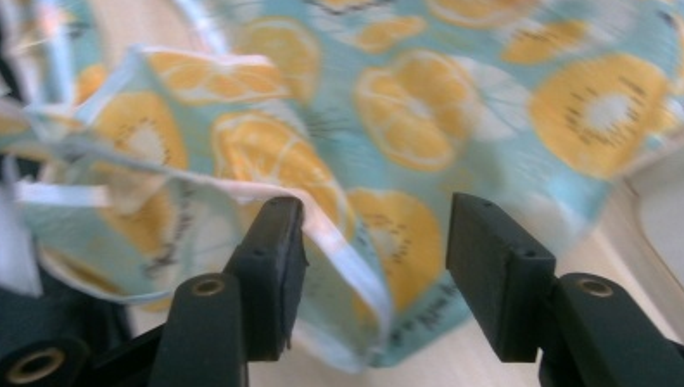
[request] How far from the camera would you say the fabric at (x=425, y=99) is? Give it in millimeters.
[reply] 146 millimeters
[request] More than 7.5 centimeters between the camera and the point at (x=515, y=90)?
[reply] yes
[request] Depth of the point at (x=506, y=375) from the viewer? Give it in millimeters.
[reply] 147 millimeters
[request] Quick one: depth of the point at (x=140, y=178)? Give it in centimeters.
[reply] 13.1 centimeters
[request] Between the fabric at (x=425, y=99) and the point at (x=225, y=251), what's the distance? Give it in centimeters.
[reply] 9.3 centimeters
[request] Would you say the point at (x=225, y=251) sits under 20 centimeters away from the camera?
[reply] yes
